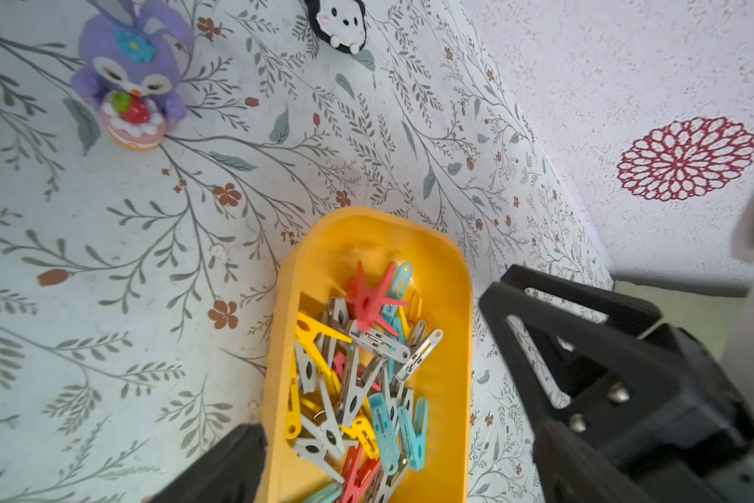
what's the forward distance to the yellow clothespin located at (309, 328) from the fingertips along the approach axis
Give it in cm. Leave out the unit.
11.1

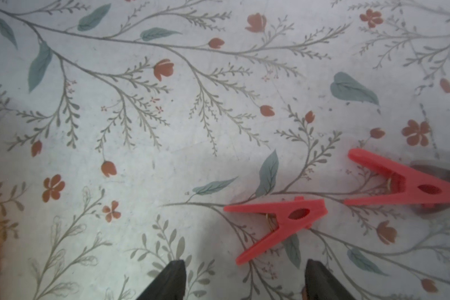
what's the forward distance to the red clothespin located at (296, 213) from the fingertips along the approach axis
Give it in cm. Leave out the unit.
2.2

